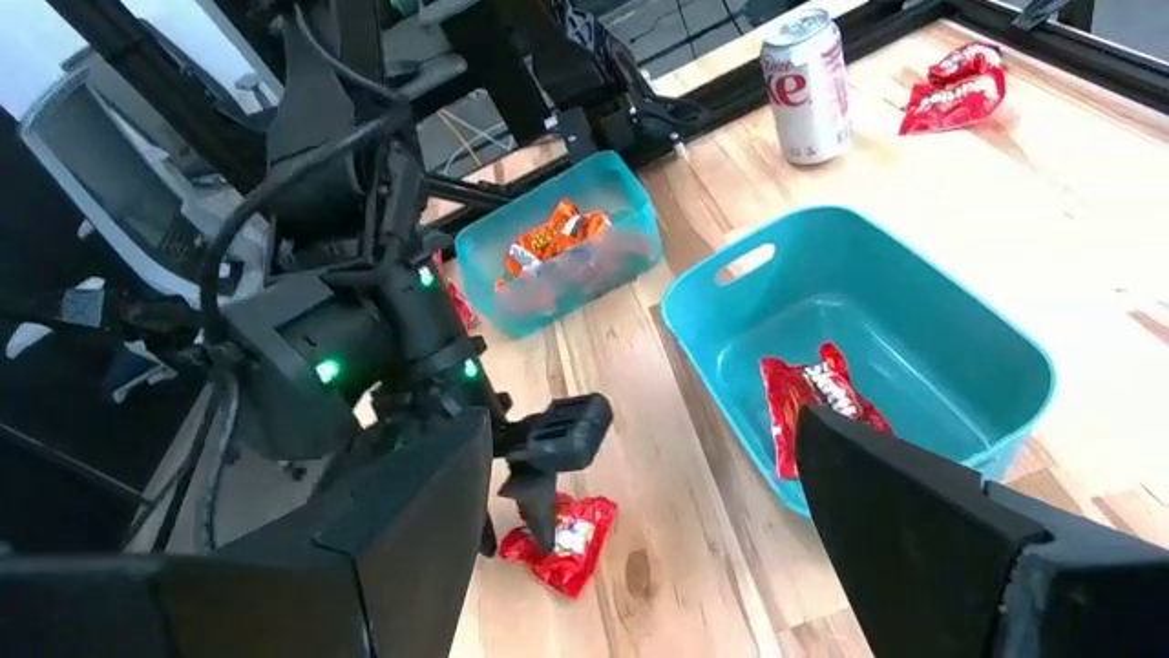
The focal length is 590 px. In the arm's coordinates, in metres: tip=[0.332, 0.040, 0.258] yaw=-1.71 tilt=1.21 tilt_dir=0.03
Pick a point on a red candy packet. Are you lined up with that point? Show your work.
Red candy packet: pixel (587, 514)
Spot straight below the gripper: below the image
Offset right in the image ≈ -0.127 m
Offset up in the image ≈ 0.139 m
Image right, in the arm's axes = (cos(yaw), sin(yaw)) = (cos(-1.71), sin(-1.71)) = (-0.139, -0.990)
Image up, in the arm's axes = (-sin(yaw), cos(yaw)) = (0.990, -0.139)
Move = offset right · image right + offset up · image up = -0.127 · (-0.139, -0.990) + 0.139 · (0.990, -0.139) = (0.155, 0.106) m
Target = tip + move = (0.332, 0.040) + (0.155, 0.106) = (0.487, 0.146) m
Distance to move = √(0.155² + 0.106²) = 0.188 m
Lined up (within 0.02 m)? 0.188 ≥ 0.02, so no
